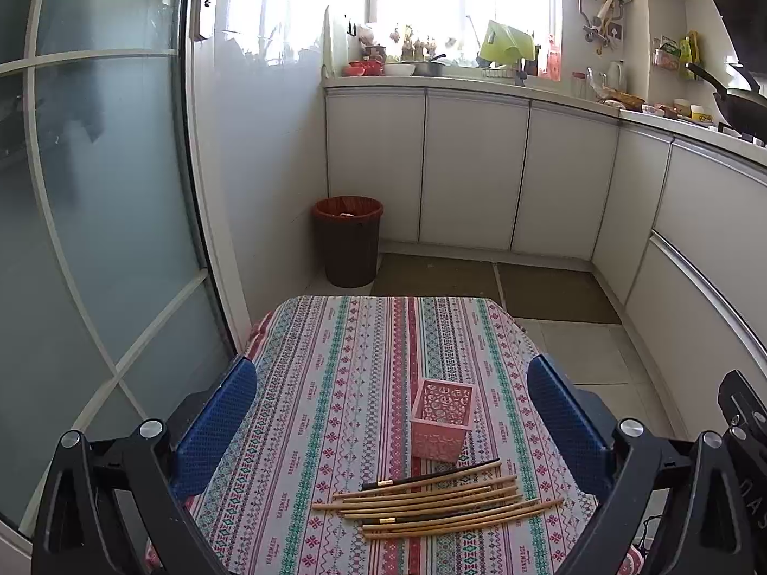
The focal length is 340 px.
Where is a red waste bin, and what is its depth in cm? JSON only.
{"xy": [348, 239], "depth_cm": 119.8}
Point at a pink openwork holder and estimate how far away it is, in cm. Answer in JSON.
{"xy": [443, 425], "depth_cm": 37.4}
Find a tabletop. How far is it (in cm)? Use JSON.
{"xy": [339, 400], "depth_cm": 52.6}
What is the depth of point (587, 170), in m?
1.18
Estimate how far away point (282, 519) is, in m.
0.33
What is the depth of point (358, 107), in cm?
122.1
